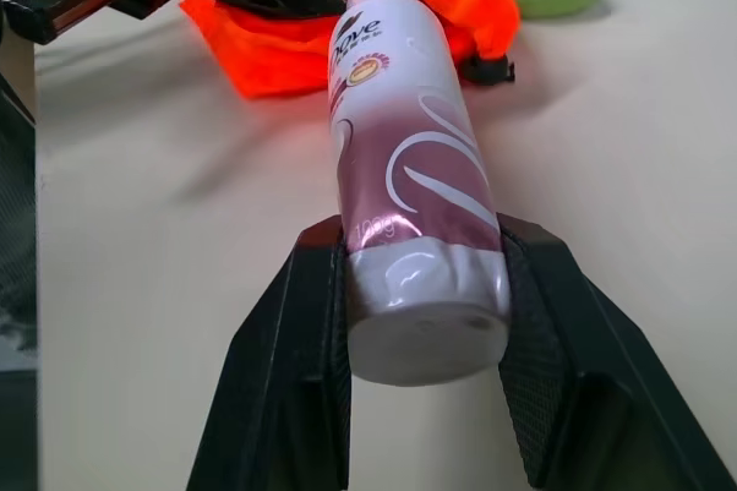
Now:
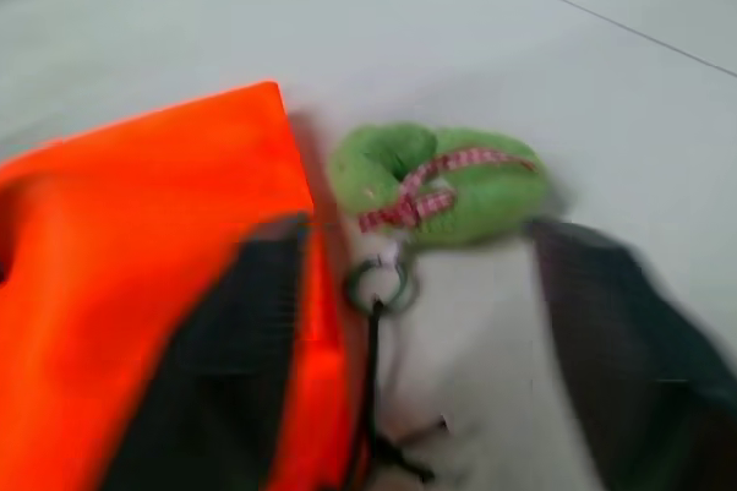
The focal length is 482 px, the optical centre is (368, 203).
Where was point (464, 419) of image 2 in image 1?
[509, 116]
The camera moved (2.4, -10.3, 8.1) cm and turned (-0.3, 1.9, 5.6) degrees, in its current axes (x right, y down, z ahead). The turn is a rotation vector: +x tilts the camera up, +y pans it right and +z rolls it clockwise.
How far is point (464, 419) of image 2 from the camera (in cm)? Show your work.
Same point in image 1: (509, 116)
Lens distortion: small
Corrected for the turn = (509, 116) rotated by (0.3, -1.9, -5.6) degrees = (483, 102)
Disparity in y = 102 − 419 = -317 px
Pixels from centre = 102 − 203 = -101 px
Depth = (focal length × move down − pixels from centre × move ahead) / disparity = (482 × (-10.3) − (-101) × 8.1) / (-317) = (-4964.6 − (-818.1)) / (-317) = -4146.5 / (-317) = 13.1 cm
